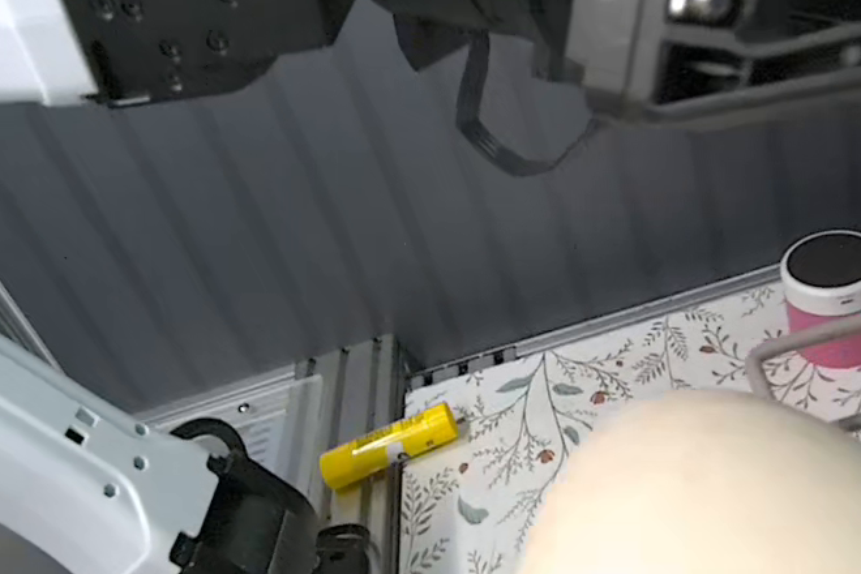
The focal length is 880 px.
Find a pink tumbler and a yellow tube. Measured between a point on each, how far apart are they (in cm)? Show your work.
Pink tumbler: at (832, 270), depth ≈ 53.4 cm
Yellow tube: at (354, 461), depth ≈ 60.9 cm
Gap across the image ≈ 32.5 cm
Depth gap = 60.9 - 53.4 = 7.5 cm
Straight-line distance = √(gap across the image² + depth gap²) = √(32.5² + 7.5²) = 33.4 cm
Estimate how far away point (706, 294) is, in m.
0.713
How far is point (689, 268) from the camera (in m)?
0.723
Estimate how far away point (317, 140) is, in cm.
65.0
